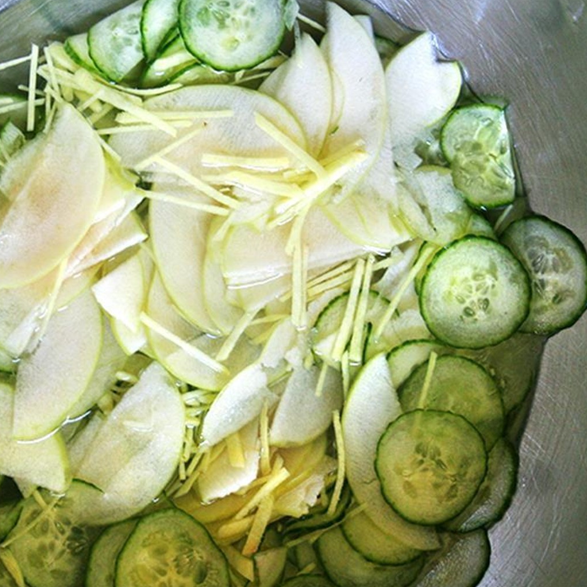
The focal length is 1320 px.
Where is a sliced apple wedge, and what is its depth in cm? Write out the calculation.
Location: (354, 92)
Endpoints: (342, 8), (352, 190)
Size in the image = sqrt((352 - 342)**2 + (190 - 8)**2) = 182 px
Real size ~ 6.7 cm
Depth = focal length * real size / size in the image = 1320 * 6.7 / 182 = 48.6 cm
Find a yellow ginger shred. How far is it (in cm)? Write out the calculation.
Location: (361, 313)
Endpoints: (354, 363), (371, 254)
Size in the image = sqrt((371 - 354)**2 + (363 - 254)**2) = 110 px
Real size ~ 4.0 cm
Depth = focal length * real size / size in the image = 1320 * 4.0 / 110 = 48.0 cm
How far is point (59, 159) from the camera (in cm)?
47.7
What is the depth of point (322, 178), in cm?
46.6
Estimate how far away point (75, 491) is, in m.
0.478
